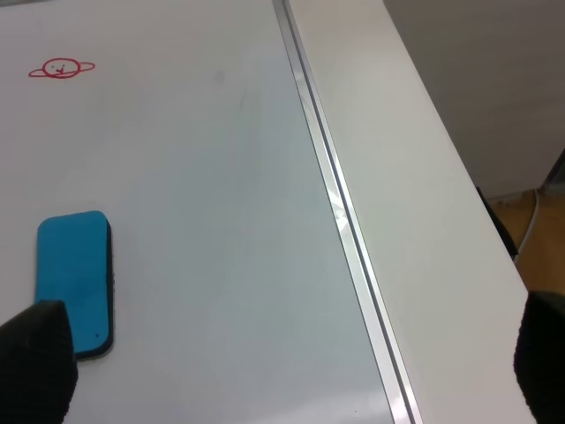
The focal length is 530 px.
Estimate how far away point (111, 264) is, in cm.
41.9
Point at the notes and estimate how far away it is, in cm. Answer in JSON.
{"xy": [59, 69], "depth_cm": 58.1}
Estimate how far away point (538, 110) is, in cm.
82.9
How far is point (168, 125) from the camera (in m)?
0.520
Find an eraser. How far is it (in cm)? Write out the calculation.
Position in the image: (76, 283)
Opposite edges: (35, 285), (113, 285)
Size in pixels = 113 - 35 = 78 px
Real size ≈ 5.6 cm
Distance from the camera = focal length · real size / size in pixels = 530 · 5.6 / 78 = 38.1 cm
